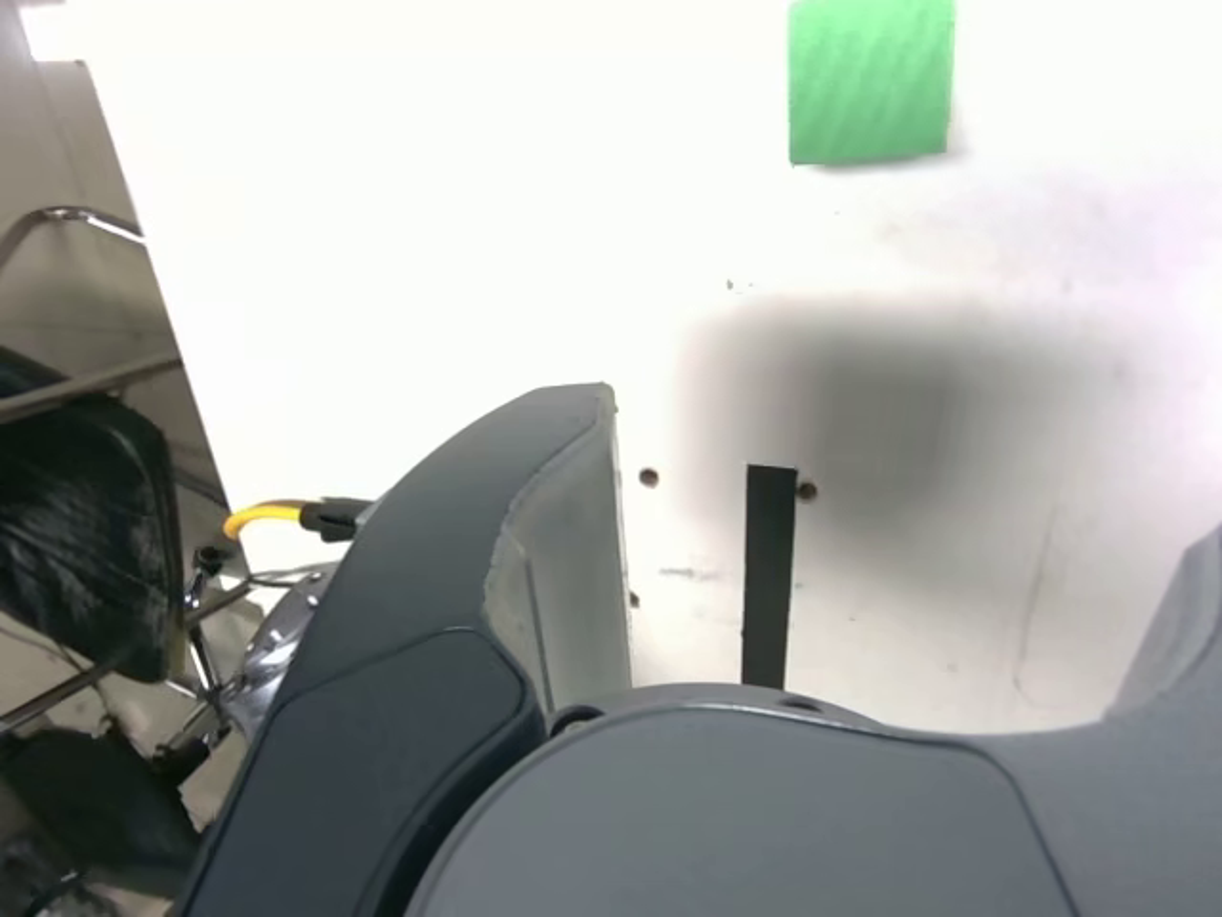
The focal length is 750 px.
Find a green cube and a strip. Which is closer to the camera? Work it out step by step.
Green cube: pixel (869, 77), depth ≈ 19.1 cm
Strip: pixel (770, 572), depth ≈ 31.7 cm
Compare the depths: 19.1 < 31.7
Closer: green cube
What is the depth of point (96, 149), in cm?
121.2
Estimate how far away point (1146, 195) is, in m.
0.217
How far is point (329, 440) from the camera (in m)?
0.359
